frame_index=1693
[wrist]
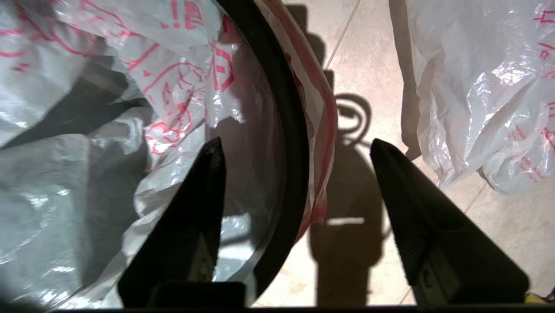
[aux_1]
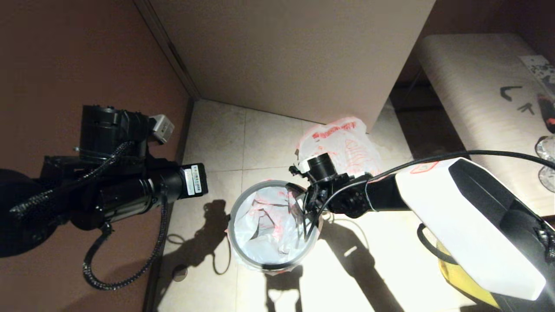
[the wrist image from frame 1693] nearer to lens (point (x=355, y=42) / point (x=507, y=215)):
Point (x=355, y=42).
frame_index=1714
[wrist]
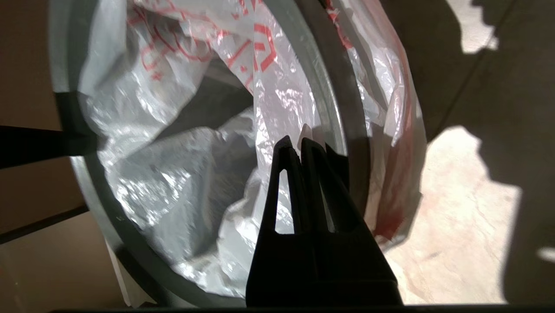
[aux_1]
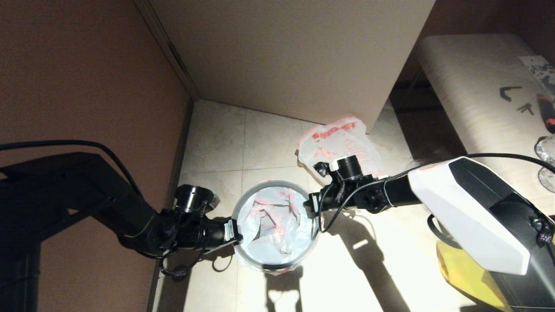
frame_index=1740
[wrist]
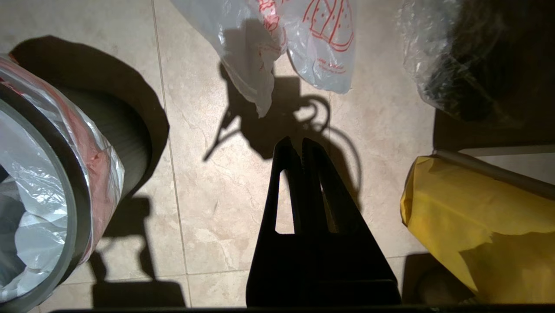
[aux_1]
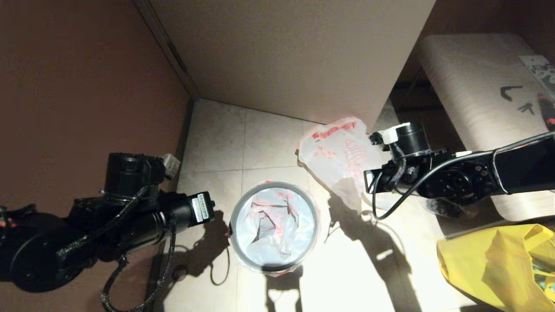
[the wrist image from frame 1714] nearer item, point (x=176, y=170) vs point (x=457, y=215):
Point (x=176, y=170).
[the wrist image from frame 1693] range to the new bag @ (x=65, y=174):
204 millimetres.
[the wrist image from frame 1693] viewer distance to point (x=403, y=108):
403 millimetres.
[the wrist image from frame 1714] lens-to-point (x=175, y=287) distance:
216 millimetres.
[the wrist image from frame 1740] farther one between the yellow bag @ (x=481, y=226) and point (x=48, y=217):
The yellow bag @ (x=481, y=226).
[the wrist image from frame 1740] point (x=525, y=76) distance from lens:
478 millimetres.
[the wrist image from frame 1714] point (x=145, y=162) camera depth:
243 millimetres.
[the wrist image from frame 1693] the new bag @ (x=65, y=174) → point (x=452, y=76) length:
353 millimetres.
